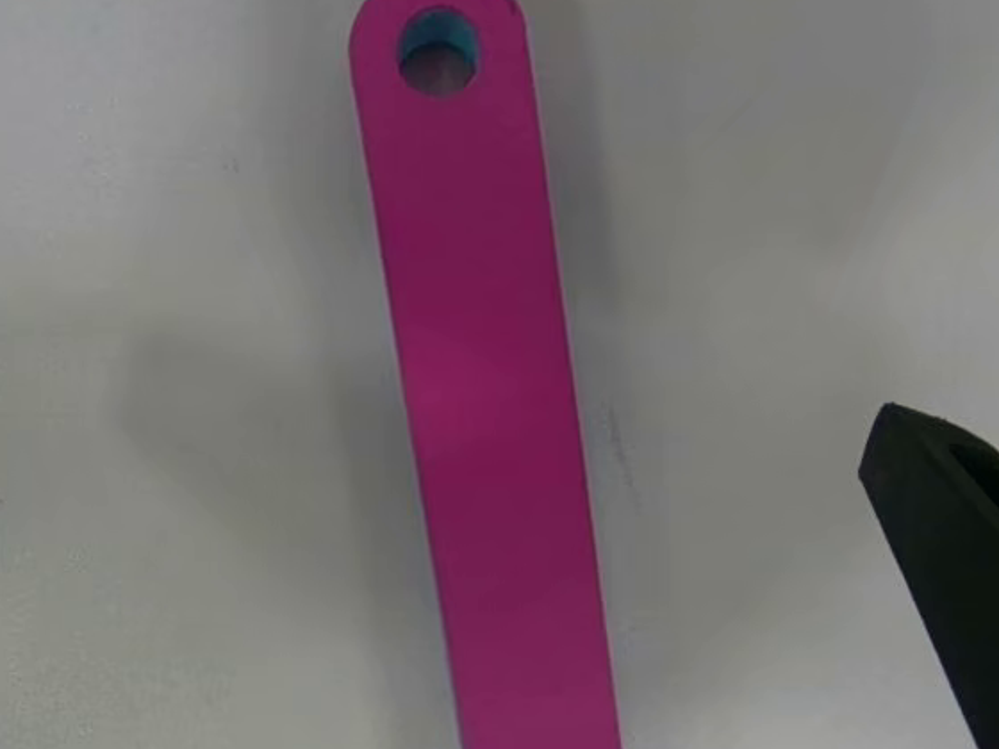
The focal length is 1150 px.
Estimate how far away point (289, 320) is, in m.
0.144
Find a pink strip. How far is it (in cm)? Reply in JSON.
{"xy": [457, 168], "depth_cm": 13.0}
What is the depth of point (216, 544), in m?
0.150
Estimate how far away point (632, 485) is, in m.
0.150
